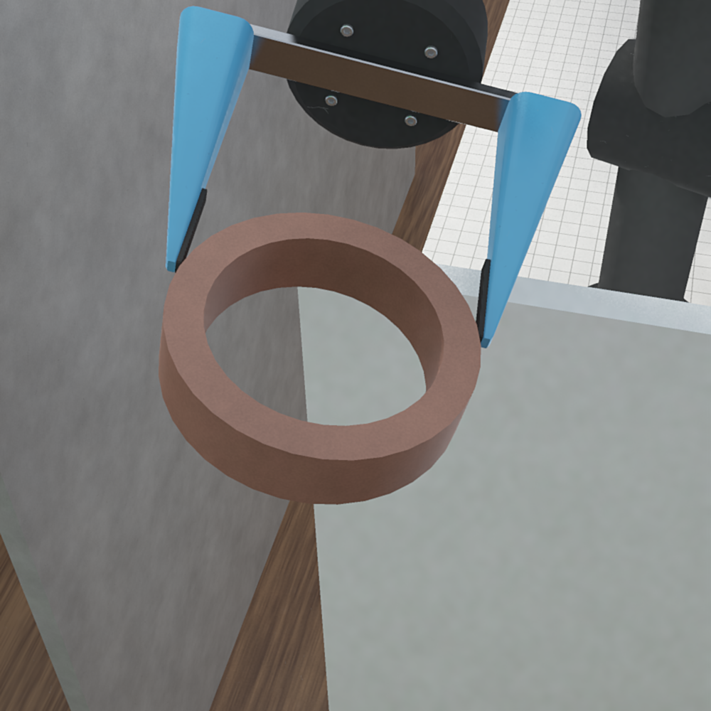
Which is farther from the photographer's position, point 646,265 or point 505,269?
point 646,265

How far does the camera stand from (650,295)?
739 millimetres

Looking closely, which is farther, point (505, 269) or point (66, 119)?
point (66, 119)

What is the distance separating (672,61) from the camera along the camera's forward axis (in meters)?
0.616

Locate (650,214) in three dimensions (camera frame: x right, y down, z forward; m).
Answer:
(0.178, -0.085, 0.696)

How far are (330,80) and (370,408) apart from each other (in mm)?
229

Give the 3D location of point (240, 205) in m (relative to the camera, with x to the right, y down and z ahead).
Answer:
(-0.119, -0.156, 1.199)

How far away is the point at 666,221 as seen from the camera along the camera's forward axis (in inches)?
27.44

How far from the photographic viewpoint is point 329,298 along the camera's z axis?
0.592 m

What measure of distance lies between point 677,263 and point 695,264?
0.174 meters

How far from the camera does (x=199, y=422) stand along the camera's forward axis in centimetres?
33.9

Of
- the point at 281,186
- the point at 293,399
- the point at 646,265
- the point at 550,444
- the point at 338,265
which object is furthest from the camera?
the point at 293,399

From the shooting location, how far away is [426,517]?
0.700 metres

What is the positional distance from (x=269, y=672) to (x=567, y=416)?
0.940 m

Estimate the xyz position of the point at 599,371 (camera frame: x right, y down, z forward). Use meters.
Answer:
(0.123, 0.008, 0.578)

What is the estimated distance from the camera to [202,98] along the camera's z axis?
0.420m

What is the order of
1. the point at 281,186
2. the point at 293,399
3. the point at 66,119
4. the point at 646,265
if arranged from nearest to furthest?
the point at 646,265
the point at 66,119
the point at 281,186
the point at 293,399

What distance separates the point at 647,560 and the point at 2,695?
1.017 meters

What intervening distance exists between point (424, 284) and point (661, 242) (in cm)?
37.1

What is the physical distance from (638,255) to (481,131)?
33.5 centimetres

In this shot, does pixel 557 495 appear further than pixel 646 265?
No

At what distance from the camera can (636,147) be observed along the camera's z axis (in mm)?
662

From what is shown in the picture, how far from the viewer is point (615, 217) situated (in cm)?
72.3
